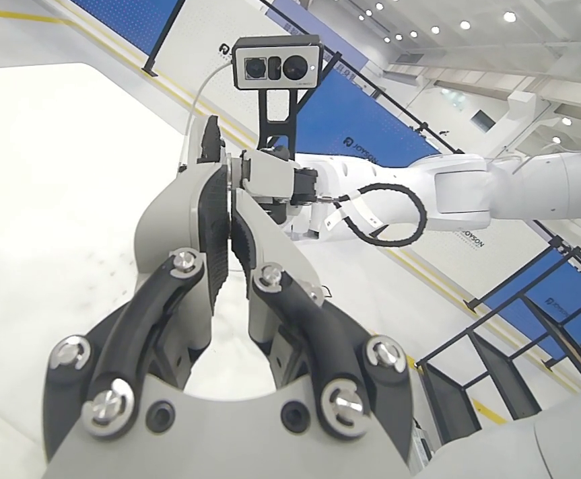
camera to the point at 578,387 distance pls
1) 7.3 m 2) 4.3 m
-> 2) 4.3 m
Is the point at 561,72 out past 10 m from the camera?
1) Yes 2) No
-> 2) No
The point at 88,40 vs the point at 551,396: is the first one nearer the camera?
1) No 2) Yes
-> 2) Yes
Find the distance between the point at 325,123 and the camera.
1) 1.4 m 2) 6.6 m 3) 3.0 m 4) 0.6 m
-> 3) 3.0 m
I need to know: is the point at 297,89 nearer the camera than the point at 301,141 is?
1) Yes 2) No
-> 1) Yes
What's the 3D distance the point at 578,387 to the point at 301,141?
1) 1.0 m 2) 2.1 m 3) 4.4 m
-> 3) 4.4 m
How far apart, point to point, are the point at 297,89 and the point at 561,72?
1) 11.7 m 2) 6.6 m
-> 2) 6.6 m
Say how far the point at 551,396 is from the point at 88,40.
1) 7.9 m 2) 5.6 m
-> 2) 5.6 m
